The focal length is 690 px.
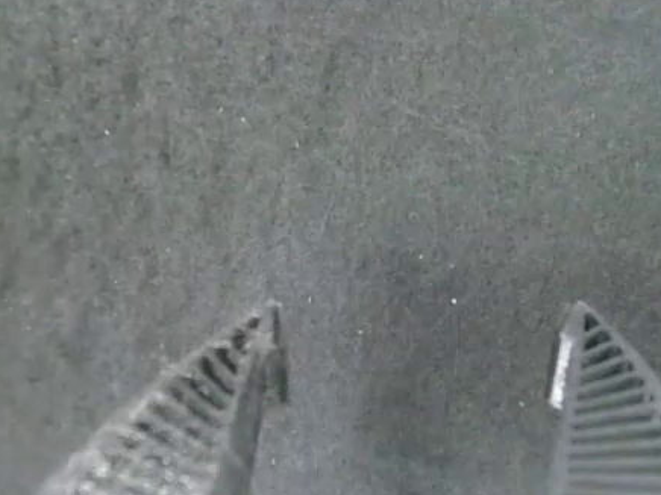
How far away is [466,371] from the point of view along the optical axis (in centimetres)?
14.8

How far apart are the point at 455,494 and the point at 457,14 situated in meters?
0.107

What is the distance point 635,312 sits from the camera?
14.6cm

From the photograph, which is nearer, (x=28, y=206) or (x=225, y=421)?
(x=225, y=421)

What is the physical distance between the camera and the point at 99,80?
0.164 m

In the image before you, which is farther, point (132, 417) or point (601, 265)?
point (601, 265)

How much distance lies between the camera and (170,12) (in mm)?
164

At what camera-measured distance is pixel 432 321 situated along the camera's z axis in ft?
0.493

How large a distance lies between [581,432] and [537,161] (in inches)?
2.86

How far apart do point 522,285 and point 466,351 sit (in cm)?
1.9

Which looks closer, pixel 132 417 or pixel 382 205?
pixel 132 417

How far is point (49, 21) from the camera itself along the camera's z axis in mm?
167

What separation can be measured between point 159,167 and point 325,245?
43 millimetres

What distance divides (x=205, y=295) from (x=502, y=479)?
0.076 meters

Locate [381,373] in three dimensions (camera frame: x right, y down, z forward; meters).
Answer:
(0.011, 0.027, 0.150)

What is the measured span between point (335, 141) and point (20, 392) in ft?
0.298

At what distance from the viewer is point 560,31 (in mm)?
154

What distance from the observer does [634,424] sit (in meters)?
0.095

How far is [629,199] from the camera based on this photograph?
0.488 feet

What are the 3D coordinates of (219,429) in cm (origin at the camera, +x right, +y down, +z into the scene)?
(-1.6, 2.6, 9.8)

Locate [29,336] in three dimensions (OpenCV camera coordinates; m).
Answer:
(-0.068, 0.020, 0.159)
